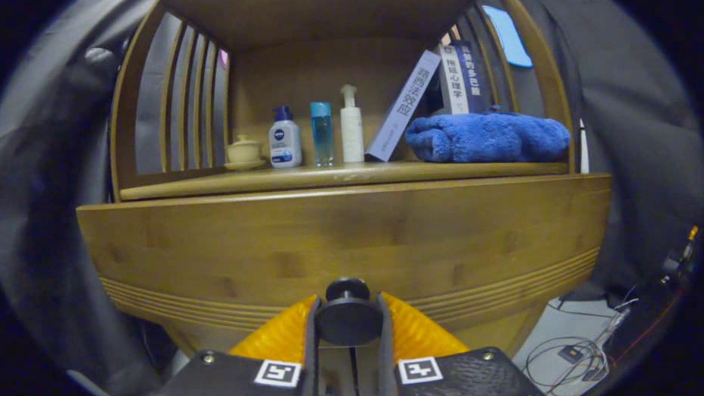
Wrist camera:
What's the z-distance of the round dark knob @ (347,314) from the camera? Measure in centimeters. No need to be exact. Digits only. 12
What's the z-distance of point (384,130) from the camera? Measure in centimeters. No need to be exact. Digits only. 38
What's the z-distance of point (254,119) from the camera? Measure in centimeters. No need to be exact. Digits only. 53
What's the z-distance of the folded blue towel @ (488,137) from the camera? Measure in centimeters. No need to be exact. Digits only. 21
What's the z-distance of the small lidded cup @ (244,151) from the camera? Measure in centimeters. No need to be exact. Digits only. 45
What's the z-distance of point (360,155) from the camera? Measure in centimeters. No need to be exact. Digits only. 50
